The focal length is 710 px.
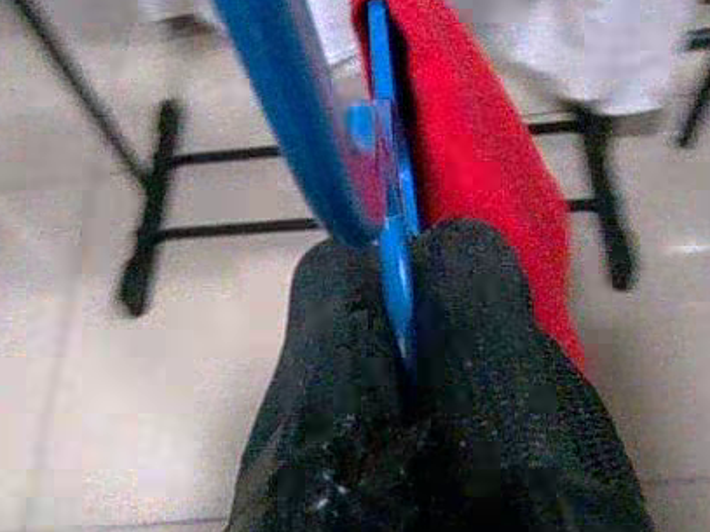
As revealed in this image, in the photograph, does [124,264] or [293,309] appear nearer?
[293,309]

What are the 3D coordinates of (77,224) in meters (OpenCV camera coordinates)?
(-0.387, -0.059, 0.991)

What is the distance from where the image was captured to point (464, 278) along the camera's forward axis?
75mm

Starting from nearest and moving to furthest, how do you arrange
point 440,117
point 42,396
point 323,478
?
point 323,478 < point 440,117 < point 42,396

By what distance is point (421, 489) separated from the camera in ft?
0.210

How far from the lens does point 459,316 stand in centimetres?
7.1

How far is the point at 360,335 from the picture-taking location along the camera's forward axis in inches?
2.79

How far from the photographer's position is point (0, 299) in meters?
0.939

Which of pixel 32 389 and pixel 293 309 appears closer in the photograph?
pixel 293 309

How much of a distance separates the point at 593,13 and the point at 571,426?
0.614 meters

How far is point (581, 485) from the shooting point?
0.192 feet

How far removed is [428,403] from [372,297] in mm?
14

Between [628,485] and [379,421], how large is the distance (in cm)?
2.2

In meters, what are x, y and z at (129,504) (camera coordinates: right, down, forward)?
(-0.250, 0.265, 0.814)

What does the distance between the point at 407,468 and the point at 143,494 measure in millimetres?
827

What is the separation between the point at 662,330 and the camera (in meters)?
0.873

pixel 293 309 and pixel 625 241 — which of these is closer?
pixel 293 309

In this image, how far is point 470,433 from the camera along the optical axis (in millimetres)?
62

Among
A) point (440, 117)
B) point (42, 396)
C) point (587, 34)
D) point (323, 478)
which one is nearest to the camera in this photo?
point (323, 478)

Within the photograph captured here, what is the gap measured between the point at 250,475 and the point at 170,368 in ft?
2.800

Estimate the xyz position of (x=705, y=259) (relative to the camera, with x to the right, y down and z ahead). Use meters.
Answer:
(0.460, -0.010, 0.925)

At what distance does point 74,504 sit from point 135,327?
214 mm

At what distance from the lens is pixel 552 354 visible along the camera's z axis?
0.069 m
